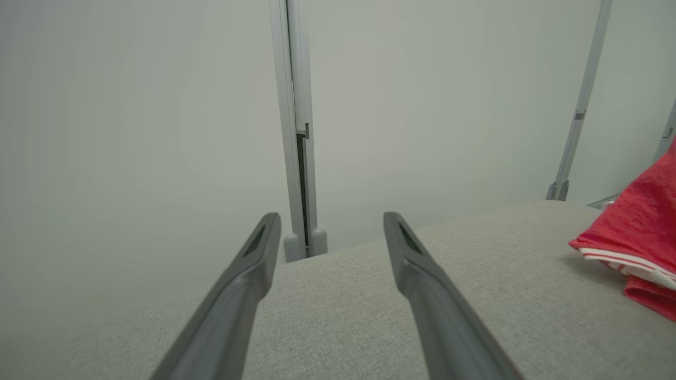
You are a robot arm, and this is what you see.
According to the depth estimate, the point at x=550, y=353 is 190 mm from the camera.
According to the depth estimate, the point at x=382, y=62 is 585 mm from the camera.
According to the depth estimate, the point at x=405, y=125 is 666 mm from the camera.
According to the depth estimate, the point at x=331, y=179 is 644 mm from the camera.
